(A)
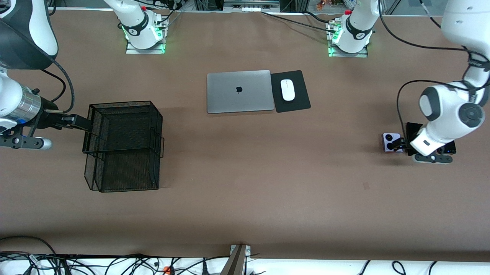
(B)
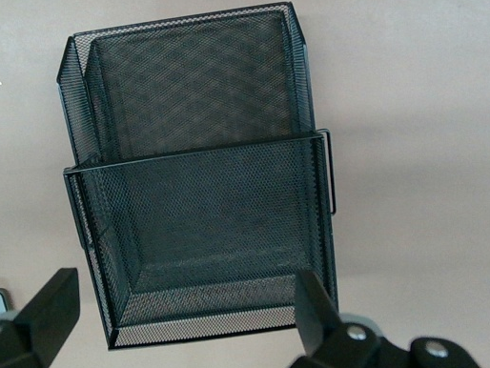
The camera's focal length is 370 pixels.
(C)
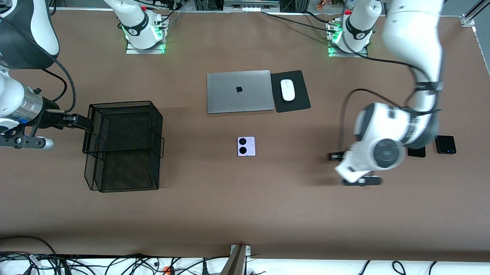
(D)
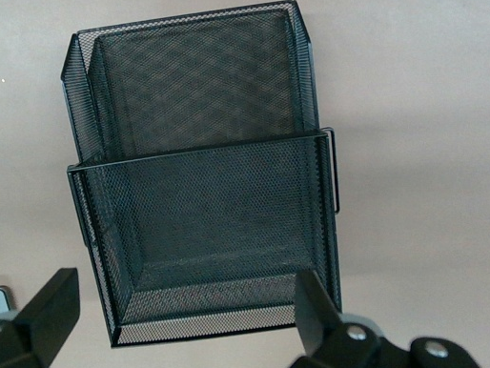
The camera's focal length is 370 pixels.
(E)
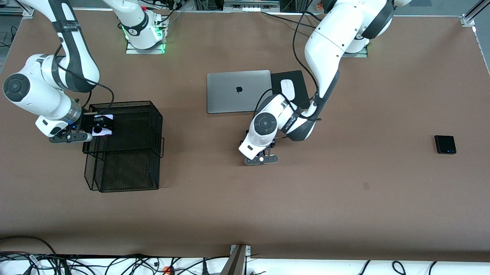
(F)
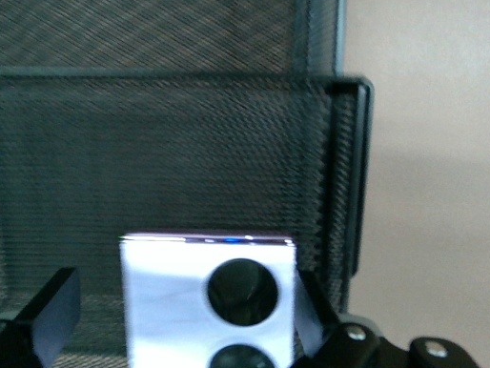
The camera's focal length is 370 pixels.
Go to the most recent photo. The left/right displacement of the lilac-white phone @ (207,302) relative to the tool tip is 0.8cm right.
